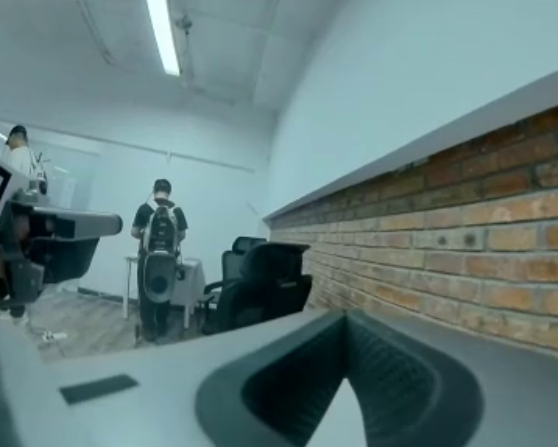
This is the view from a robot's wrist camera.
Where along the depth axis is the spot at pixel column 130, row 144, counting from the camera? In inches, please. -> The camera is 120.2 inches from the spot at pixel column 130, row 144.
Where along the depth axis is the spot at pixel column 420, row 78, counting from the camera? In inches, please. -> The camera is 17.4 inches from the spot at pixel column 420, row 78.
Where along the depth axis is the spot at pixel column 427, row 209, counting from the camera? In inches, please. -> The camera is 22.1 inches from the spot at pixel column 427, row 209.
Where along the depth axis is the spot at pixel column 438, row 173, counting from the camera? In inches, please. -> The camera is 20.7 inches from the spot at pixel column 438, row 173.
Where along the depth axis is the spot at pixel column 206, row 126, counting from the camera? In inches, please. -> The camera is 127.3 inches from the spot at pixel column 206, row 126.
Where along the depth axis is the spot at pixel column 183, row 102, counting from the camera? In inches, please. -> The camera is 125.0 inches from the spot at pixel column 183, row 102.
